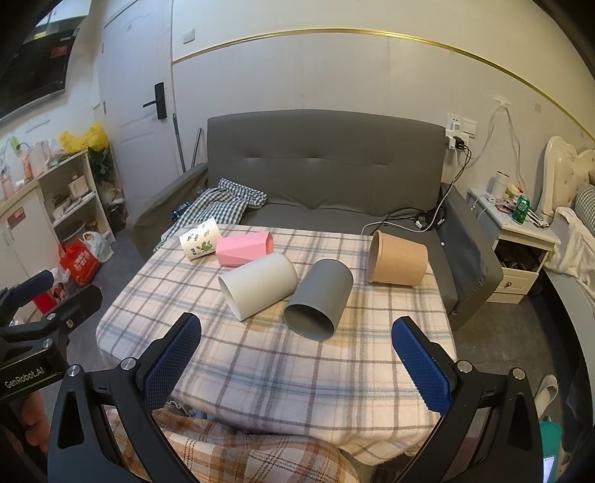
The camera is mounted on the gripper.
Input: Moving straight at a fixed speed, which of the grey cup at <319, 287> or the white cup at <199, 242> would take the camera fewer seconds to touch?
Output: the grey cup
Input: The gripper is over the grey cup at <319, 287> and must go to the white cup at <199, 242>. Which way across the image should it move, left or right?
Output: left
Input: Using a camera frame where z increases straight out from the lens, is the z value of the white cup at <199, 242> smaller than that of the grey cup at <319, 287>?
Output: no
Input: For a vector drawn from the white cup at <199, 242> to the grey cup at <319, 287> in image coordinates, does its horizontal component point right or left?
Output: right
